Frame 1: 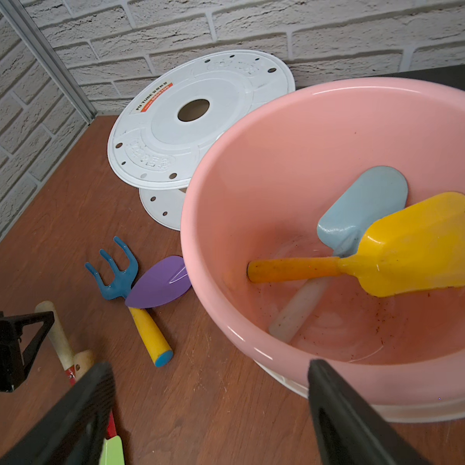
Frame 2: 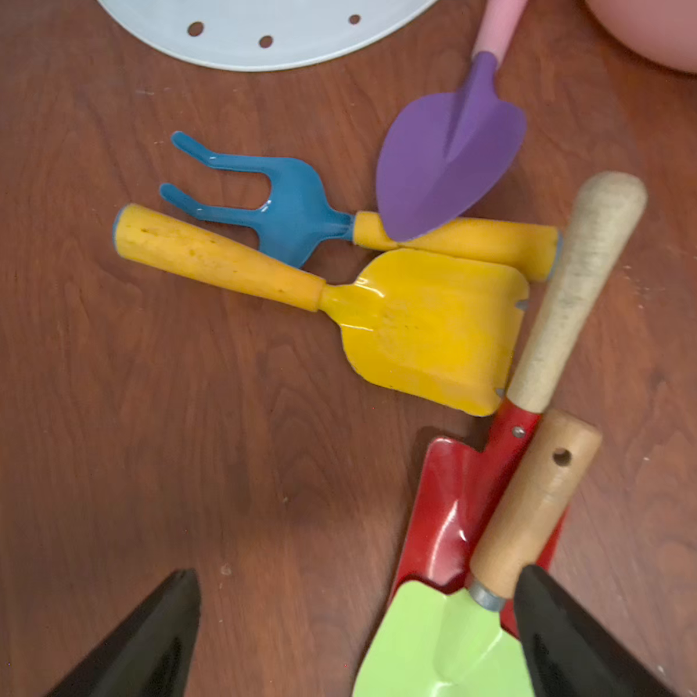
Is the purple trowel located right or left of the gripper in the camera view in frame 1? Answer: Left
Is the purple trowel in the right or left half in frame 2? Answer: Right
